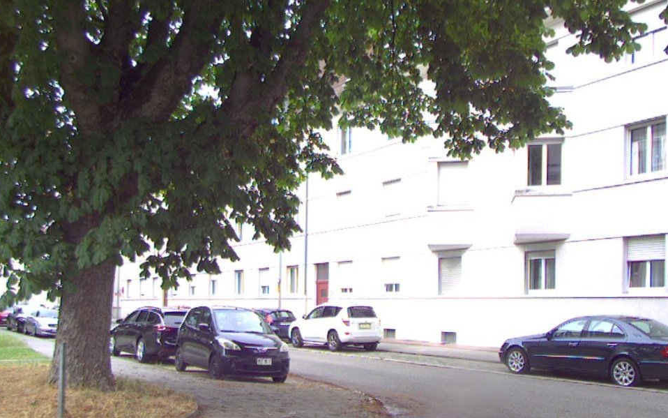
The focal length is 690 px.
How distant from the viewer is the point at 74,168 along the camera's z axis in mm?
8107

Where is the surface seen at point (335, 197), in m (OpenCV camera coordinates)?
(0.03, -0.48, 31.81)

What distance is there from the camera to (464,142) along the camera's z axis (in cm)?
1244

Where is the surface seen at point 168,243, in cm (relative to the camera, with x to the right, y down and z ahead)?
(-227, 44, 927)

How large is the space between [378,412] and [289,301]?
2495cm

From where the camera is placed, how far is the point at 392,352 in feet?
68.0

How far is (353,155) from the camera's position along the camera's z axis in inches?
1202

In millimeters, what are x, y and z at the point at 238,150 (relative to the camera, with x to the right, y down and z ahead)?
(-1098, -632, 7876)

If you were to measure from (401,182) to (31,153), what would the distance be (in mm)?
20259

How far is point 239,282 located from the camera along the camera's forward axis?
130 feet

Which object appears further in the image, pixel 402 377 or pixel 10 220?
pixel 402 377

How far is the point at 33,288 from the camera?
23.9 ft

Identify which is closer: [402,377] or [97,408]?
[97,408]

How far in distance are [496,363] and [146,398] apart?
1184 centimetres

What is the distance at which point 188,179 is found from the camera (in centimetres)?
788

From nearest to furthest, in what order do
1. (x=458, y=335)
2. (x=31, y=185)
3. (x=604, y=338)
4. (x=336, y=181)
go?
(x=31, y=185), (x=604, y=338), (x=458, y=335), (x=336, y=181)

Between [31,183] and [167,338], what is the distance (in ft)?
31.4

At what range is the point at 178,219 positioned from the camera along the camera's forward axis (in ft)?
25.7

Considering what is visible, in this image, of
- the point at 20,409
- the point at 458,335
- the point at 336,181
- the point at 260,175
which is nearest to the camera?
the point at 20,409

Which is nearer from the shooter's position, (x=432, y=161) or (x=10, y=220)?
(x=10, y=220)

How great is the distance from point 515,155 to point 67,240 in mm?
16254

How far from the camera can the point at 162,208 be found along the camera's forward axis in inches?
297

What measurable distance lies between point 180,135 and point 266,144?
328cm
